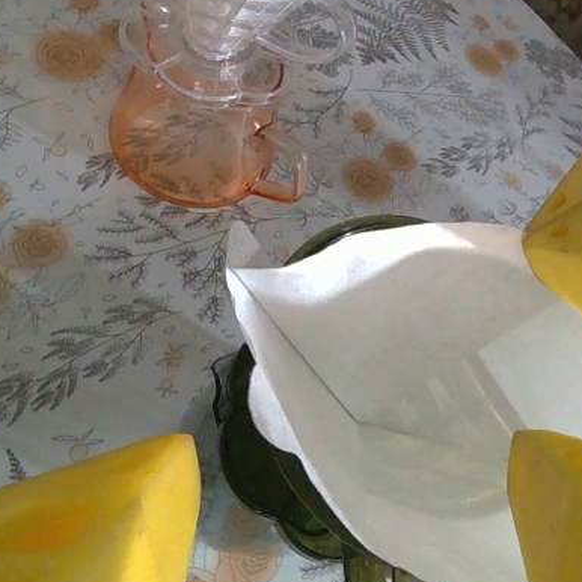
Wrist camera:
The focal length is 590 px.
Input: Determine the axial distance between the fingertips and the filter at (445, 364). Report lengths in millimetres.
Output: around 59 mm
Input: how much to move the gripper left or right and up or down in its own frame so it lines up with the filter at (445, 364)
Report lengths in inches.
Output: 1.0 in right / 1.0 in down
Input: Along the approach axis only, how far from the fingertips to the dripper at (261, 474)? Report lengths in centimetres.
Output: around 8.3 cm
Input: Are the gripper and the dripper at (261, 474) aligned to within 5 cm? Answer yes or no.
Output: no
